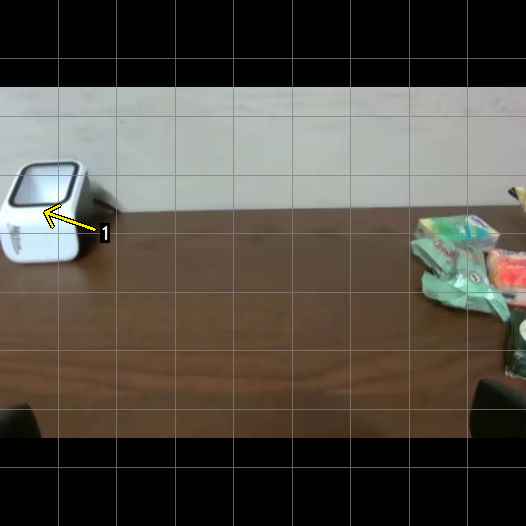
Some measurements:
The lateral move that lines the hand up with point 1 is 22.0 cm left.
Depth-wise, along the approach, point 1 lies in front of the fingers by 38.6 cm.
